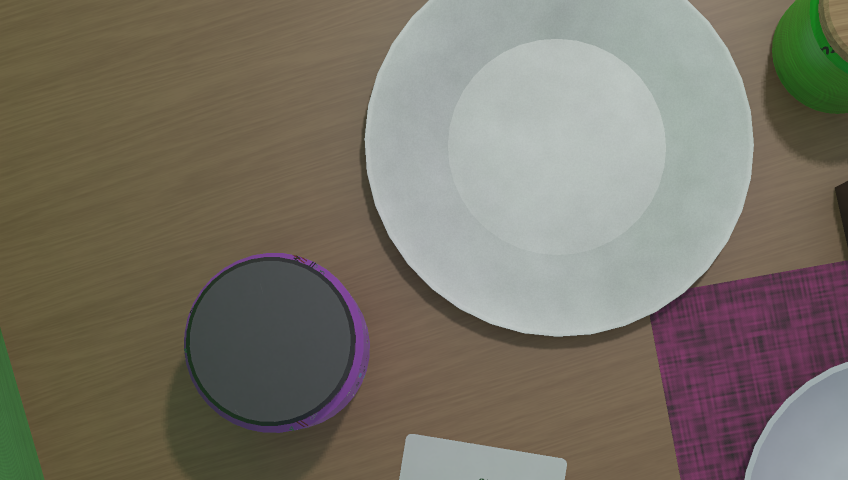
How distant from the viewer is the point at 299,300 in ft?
2.700

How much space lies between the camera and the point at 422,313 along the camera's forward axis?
0.941 meters

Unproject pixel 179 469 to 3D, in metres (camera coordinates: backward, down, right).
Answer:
(-0.933, 0.121, -0.129)

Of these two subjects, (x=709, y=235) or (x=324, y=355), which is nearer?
(x=324, y=355)

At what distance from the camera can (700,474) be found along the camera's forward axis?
0.932 m

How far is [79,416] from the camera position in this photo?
936 mm

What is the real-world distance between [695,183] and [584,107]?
72 mm

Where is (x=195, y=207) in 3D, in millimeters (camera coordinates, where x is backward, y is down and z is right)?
(-946, -17, -122)

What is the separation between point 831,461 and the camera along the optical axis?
929mm

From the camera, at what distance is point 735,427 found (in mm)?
934

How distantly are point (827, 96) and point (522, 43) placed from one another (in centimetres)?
16.3

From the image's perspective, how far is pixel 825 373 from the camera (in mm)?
904

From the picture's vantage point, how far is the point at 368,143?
92.8 centimetres

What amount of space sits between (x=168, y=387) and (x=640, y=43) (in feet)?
1.019

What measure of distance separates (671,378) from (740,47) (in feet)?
0.597

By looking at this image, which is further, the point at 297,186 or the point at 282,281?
the point at 297,186

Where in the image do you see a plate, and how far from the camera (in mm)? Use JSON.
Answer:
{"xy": [559, 156], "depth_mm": 944}
